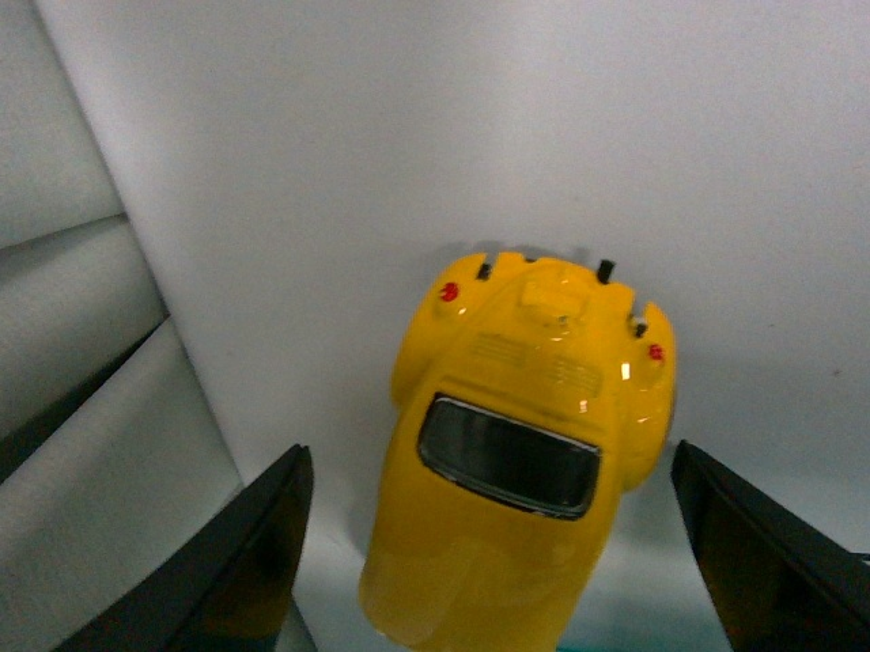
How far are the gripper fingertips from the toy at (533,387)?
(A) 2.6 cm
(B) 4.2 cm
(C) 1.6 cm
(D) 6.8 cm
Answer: (A) 2.6 cm
